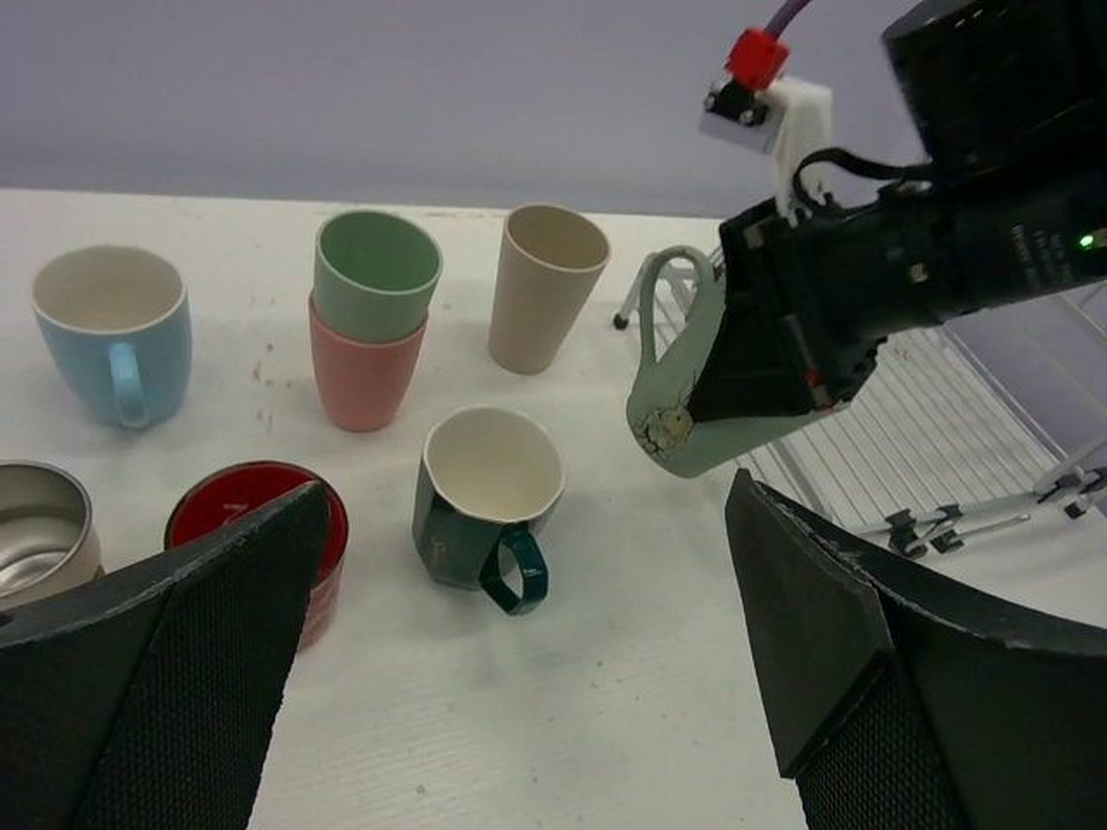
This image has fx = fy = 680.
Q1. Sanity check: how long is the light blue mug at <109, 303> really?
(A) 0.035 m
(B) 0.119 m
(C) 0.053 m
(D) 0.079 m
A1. (B) 0.119 m

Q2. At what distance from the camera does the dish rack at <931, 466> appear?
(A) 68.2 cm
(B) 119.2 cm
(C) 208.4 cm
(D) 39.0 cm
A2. (A) 68.2 cm

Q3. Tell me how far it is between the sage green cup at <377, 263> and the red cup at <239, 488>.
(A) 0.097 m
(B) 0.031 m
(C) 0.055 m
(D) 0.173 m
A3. (D) 0.173 m

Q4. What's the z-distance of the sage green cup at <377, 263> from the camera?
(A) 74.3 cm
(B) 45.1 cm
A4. (B) 45.1 cm

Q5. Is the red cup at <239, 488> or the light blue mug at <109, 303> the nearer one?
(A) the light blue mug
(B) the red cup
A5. (B) the red cup

